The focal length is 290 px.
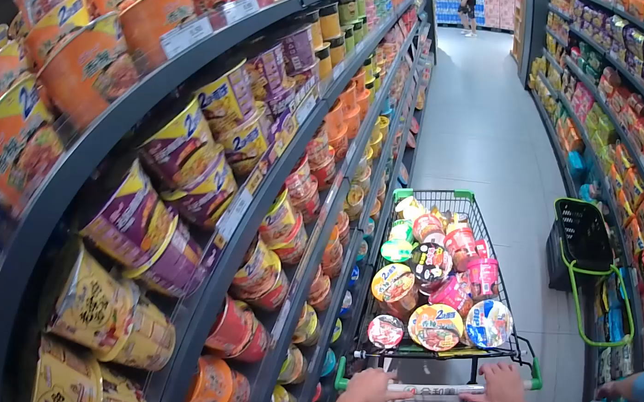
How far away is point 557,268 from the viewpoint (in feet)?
3.860

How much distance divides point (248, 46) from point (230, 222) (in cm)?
50.1

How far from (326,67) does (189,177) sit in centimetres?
55.2

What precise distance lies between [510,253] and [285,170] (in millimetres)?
1676

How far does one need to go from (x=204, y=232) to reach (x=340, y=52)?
680mm

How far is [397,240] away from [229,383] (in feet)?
2.378

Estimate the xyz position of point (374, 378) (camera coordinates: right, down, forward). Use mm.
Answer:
(106, 391, 531)

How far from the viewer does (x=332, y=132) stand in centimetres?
92.0

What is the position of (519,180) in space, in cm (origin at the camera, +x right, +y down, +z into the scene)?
(166.3, -21.1, 201.0)

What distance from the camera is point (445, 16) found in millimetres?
4100

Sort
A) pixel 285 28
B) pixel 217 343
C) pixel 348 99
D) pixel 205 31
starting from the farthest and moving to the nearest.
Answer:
pixel 348 99, pixel 285 28, pixel 217 343, pixel 205 31

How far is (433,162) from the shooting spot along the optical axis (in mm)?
2193

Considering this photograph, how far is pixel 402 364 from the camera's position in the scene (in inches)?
52.70

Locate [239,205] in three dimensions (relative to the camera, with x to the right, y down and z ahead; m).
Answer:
(-0.149, 0.006, 0.498)

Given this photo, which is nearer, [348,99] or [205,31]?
[205,31]

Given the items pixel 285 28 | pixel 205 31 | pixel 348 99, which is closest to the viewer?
pixel 205 31

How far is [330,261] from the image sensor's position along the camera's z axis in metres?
0.942

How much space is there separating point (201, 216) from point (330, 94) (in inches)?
19.61

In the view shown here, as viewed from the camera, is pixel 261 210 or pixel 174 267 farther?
pixel 261 210

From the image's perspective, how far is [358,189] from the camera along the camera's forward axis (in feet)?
3.788

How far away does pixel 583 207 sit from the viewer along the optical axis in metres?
1.291

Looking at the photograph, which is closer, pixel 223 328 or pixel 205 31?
pixel 205 31

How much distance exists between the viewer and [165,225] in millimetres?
359
